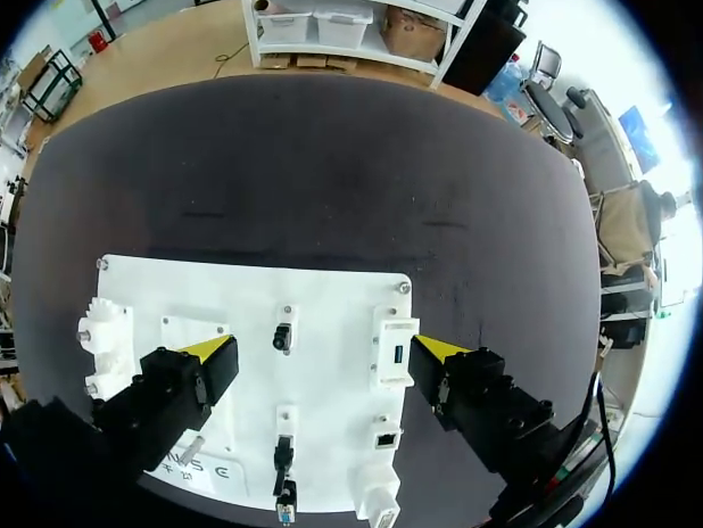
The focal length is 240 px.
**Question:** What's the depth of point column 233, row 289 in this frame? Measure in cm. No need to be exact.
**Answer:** Close to 16 centimeters.

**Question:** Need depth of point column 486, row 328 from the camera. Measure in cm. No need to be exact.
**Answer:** Roughly 20 centimeters from the viewpoint.

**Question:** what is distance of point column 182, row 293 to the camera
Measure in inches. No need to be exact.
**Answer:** That's 6 inches.

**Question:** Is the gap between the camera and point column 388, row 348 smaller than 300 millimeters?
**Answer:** yes

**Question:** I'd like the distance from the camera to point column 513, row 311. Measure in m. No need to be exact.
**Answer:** Somewhere near 0.21 meters.

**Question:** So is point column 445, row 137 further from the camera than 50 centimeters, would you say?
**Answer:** no

